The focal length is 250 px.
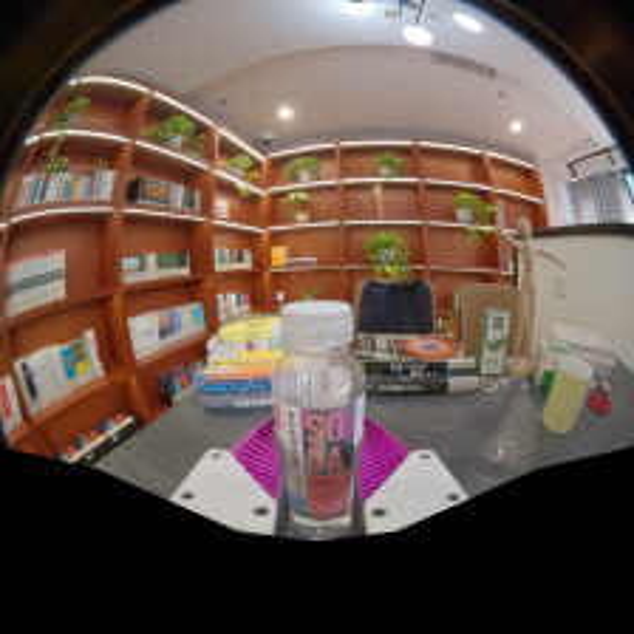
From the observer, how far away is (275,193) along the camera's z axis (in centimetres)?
251.0

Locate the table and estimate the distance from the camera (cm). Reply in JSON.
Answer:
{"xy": [425, 431], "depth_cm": 28.0}

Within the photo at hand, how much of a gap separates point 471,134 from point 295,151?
1923 millimetres

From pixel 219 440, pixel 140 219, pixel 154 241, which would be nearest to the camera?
pixel 219 440

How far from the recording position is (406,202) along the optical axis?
2202 mm

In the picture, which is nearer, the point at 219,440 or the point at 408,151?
the point at 219,440

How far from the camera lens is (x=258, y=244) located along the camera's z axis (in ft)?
8.613

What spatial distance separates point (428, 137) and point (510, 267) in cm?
163.9

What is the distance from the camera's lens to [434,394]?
37.0 cm

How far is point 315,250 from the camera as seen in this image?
8.406 feet

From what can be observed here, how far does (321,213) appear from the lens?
8.060 feet

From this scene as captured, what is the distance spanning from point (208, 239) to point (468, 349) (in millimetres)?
1837

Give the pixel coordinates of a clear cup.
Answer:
(513,420)

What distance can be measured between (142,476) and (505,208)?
120.98 inches

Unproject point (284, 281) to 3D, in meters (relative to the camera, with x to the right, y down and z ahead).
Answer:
(-0.381, -0.380, 2.730)

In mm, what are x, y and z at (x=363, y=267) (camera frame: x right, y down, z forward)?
(441, -471, 2362)

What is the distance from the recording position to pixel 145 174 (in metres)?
1.152

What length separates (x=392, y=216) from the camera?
227.0 cm

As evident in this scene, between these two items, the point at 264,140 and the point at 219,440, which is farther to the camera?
the point at 264,140
